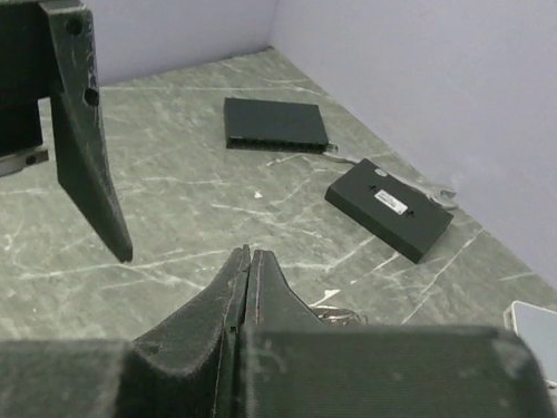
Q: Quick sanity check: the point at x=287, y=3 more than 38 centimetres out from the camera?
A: yep
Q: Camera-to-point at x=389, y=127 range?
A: 81.8 centimetres
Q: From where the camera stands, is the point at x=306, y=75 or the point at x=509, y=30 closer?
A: the point at x=509, y=30
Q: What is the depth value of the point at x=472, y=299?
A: 63.1 centimetres
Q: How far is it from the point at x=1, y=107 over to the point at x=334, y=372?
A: 23.9 centimetres
